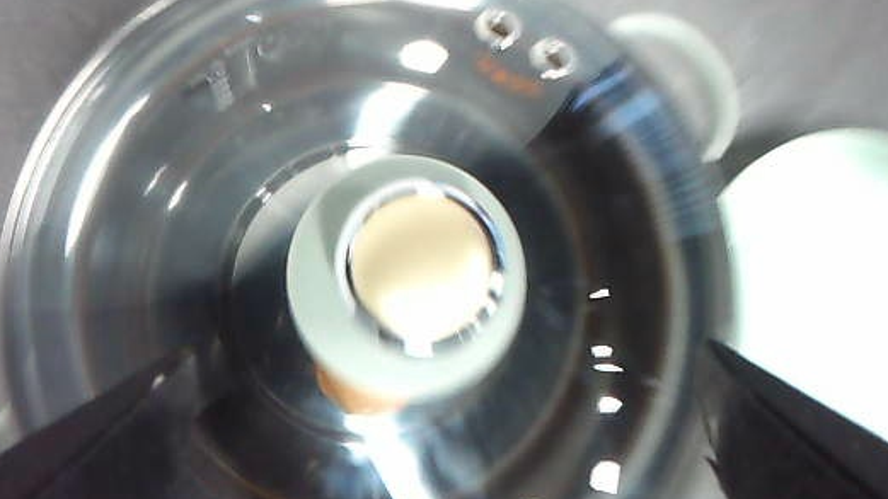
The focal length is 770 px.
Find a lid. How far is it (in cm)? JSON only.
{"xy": [362, 167], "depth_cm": 23.0}
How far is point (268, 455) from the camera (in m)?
0.328
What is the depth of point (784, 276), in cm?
44.2
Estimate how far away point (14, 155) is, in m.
0.387
